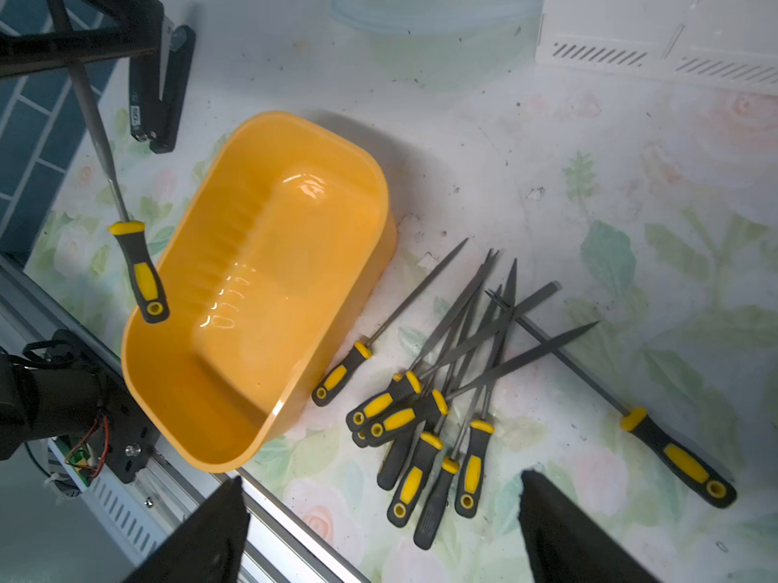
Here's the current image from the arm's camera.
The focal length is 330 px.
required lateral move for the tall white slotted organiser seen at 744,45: right
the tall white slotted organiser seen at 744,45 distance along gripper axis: 19.1cm
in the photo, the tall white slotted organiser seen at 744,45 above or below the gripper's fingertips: above
